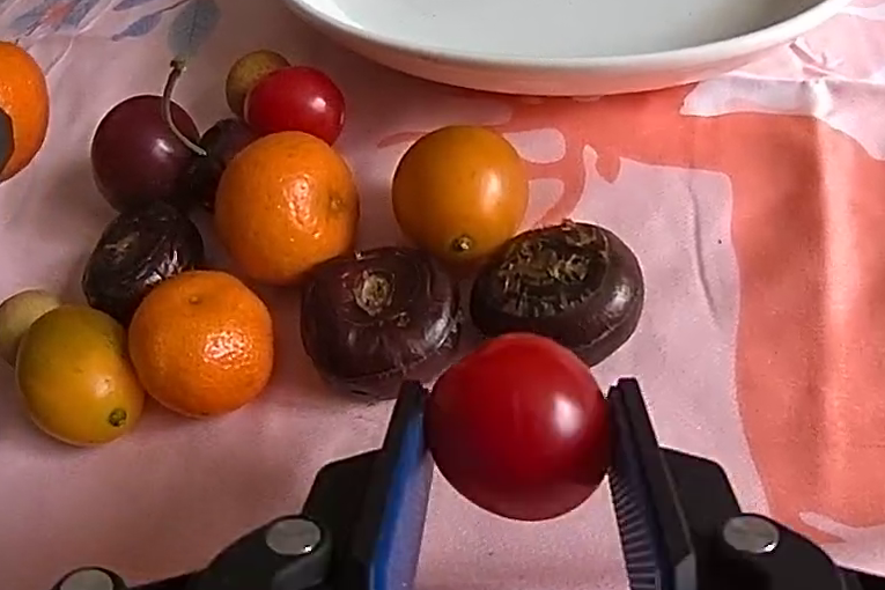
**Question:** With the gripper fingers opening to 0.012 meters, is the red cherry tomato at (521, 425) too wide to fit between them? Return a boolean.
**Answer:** true

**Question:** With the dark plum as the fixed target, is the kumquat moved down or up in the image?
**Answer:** up

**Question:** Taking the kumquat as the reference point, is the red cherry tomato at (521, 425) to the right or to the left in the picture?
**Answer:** right

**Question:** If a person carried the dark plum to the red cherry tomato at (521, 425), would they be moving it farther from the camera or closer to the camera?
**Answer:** closer

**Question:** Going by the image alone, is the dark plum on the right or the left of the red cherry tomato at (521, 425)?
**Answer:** left

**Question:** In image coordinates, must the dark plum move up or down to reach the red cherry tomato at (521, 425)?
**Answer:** down

